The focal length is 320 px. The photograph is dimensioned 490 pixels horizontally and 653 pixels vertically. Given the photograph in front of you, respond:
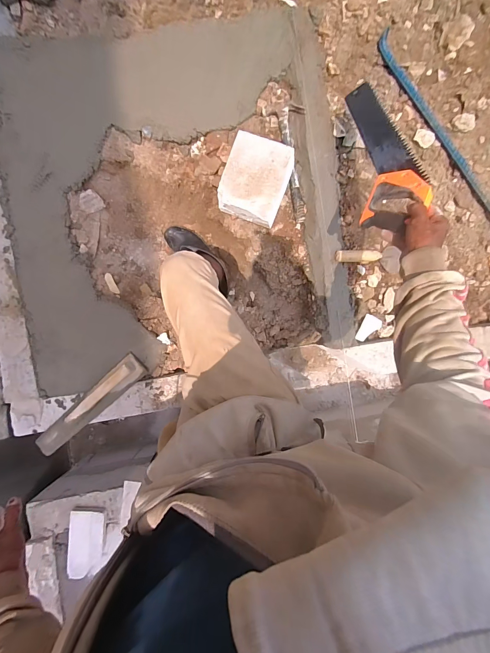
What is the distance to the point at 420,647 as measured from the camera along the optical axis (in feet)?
0.271

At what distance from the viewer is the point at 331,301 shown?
96.1cm

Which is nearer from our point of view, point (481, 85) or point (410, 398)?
point (410, 398)

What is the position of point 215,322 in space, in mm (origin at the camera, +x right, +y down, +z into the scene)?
(-53, -7, 561)

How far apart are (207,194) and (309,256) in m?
0.389

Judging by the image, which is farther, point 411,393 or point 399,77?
point 399,77

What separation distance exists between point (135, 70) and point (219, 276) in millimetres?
755

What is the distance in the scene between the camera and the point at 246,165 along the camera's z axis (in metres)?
0.879

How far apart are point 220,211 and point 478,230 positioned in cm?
81.3

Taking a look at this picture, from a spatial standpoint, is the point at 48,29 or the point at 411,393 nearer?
the point at 411,393

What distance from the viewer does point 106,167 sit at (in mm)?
1009

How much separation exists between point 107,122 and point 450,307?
1.083 m

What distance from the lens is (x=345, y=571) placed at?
92 millimetres

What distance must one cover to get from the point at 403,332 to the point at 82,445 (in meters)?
1.366

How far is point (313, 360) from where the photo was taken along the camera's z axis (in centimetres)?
117.1

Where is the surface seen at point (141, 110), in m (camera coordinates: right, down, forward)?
(-0.319, -0.668, 0.979)

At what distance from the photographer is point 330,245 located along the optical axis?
3.132 ft

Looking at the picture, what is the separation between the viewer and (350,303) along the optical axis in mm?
976

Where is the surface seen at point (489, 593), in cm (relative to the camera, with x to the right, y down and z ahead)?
(7.1, 7.7, 9.1)

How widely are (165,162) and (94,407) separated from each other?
31.10 inches

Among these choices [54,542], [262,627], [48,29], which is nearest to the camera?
[262,627]

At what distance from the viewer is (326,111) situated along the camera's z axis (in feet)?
3.274

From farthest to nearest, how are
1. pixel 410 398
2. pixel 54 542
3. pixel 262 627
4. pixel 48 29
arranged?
1. pixel 48 29
2. pixel 54 542
3. pixel 410 398
4. pixel 262 627
